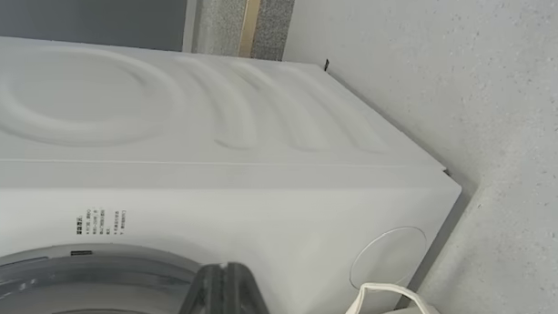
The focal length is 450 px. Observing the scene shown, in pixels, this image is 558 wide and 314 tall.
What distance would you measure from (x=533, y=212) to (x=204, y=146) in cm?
38.8

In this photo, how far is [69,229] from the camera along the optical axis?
16.95 inches

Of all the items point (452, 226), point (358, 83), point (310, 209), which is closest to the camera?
point (310, 209)

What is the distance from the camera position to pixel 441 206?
604 millimetres

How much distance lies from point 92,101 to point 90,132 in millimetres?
82

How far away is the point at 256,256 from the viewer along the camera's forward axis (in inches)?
20.80

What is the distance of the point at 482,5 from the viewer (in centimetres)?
66.5

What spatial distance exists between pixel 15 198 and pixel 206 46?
831 mm

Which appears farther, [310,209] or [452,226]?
[452,226]

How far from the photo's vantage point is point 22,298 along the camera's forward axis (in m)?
0.404

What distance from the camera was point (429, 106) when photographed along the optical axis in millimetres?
728

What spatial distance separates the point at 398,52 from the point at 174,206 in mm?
509

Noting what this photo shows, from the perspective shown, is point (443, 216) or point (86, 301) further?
point (443, 216)

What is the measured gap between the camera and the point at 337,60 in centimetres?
98.6

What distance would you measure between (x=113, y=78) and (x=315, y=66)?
46.0 cm

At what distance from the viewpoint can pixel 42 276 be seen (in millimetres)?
398

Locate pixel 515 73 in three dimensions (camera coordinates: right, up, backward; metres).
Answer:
(0.284, 0.097, -0.602)

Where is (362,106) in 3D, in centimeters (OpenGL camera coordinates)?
(14.0, 8.1, -81.7)

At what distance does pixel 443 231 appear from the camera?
2.172 ft

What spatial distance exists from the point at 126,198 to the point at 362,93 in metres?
0.566

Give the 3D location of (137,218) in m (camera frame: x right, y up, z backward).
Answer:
(-0.146, -0.062, -0.454)

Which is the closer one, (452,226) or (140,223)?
(140,223)

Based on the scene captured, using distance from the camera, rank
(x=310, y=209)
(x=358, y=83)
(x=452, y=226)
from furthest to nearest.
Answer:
1. (x=358, y=83)
2. (x=452, y=226)
3. (x=310, y=209)
